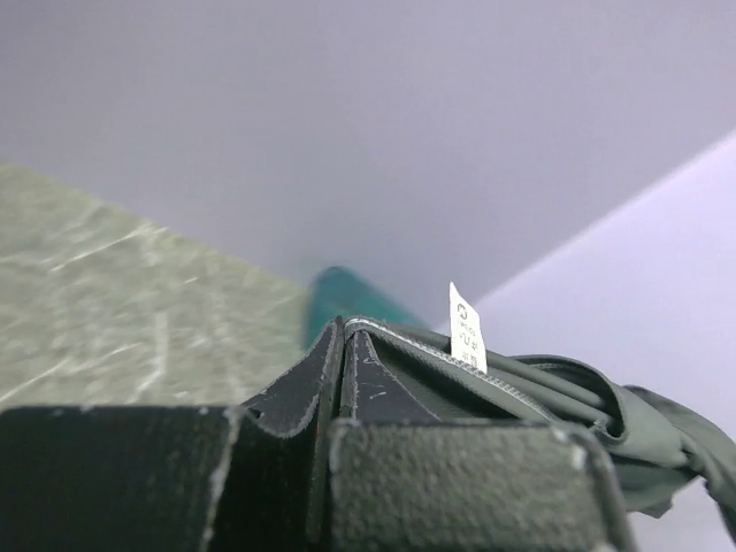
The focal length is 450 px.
**the depth at the surface at (282,328)? Answer in inches.**
Estimated at 32.0 inches.

**Camera-to-surface at (235,28) range? Answer in inches.**
It's roughly 20.9 inches from the lens.

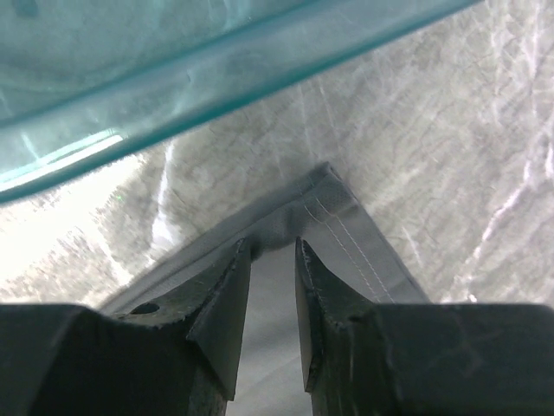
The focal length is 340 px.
**the depth at the surface at (331,255)? Answer in inches.**
Estimated at 7.1 inches.

**Camera-to-surface at (225,75) range? Answer in inches.**
It's roughly 5.8 inches from the lens.

